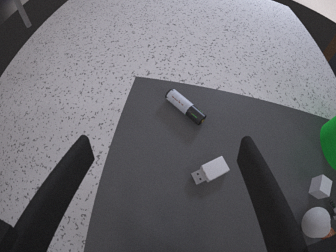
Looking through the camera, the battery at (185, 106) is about 18.5 cm away.
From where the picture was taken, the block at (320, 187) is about 13.5 cm away.
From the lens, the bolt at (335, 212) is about 12.8 cm away.
